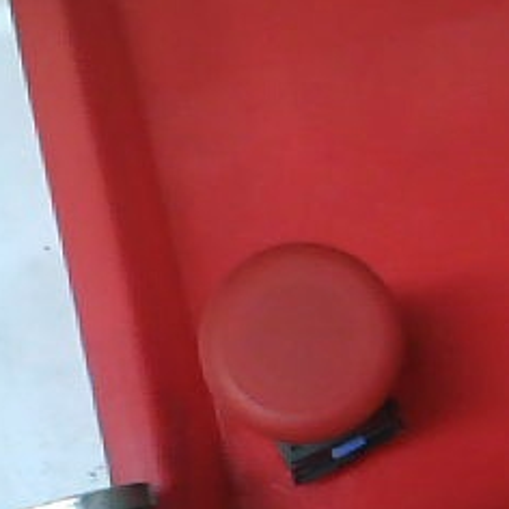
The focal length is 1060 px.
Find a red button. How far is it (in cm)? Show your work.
Location: (300, 324)
Edge pixels: (201, 342), (402, 342)
Apparent size = 402 - 201 = 201 px
Real size: about 3.7 cm
Distance = focal length * real size / apparent size = 1060 * 3.7 / 201 = 19.5 cm
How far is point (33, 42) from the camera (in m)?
0.263
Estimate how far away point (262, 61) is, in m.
0.290
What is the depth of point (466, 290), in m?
0.275
